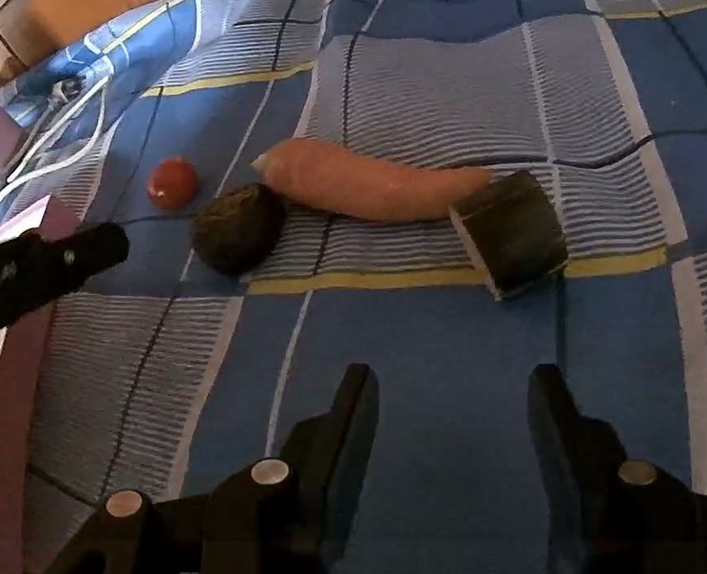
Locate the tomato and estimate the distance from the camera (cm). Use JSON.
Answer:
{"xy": [174, 180], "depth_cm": 25.4}

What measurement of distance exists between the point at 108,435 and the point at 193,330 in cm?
6.3

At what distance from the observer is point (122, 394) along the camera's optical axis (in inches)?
8.03

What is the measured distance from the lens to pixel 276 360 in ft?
0.592

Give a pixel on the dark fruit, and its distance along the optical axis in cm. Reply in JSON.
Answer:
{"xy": [239, 227], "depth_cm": 20.5}

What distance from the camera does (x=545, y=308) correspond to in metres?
0.147

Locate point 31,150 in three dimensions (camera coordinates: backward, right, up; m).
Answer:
(-0.451, -0.365, 0.135)

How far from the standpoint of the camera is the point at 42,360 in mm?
245

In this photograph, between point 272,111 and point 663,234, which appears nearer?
point 663,234

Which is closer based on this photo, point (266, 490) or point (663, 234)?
point (266, 490)

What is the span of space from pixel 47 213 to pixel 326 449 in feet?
0.921

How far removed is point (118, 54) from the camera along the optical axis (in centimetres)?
46.9

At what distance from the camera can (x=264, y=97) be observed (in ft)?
0.959

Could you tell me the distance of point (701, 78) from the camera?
0.504 ft

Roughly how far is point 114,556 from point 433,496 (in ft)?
0.303

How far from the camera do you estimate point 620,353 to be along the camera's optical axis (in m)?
0.127

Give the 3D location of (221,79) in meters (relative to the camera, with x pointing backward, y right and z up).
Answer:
(-0.312, -0.096, 0.138)

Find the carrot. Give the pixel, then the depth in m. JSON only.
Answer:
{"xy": [374, 187], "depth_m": 0.183}

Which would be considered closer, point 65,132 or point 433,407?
point 433,407

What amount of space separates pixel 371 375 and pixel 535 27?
0.674 ft
